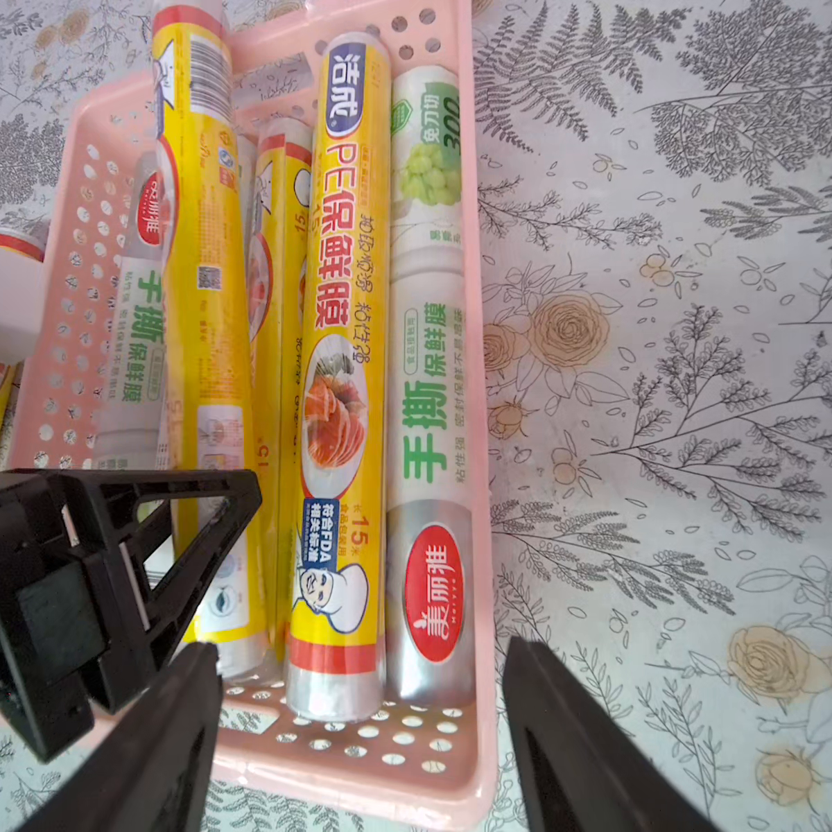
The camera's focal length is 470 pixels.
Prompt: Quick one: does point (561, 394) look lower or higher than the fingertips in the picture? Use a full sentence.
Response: Point (561, 394) is higher in the picture.

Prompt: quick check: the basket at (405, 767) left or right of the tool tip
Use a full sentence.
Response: Relative to the end effector, the basket at (405, 767) falls on the right.

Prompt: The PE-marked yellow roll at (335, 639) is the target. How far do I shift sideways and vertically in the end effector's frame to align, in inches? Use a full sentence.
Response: Aligning the claw with the PE-marked yellow roll at (335, 639) in the tool frame takes 0.4 inches left and 2.8 inches down.

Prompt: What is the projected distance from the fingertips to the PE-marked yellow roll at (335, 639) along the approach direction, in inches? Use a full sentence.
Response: For the fingertips to be even with the PE-marked yellow roll at (335, 639), the arm must advance 2.6 inches.

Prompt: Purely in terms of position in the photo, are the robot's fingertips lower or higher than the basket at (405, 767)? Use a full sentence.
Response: The robot's fingertips are higher in the photo.

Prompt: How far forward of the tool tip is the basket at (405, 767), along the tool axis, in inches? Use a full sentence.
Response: In the pointing direction, the distance still to close between the jaws and the basket at (405, 767) is 1.4 inches.

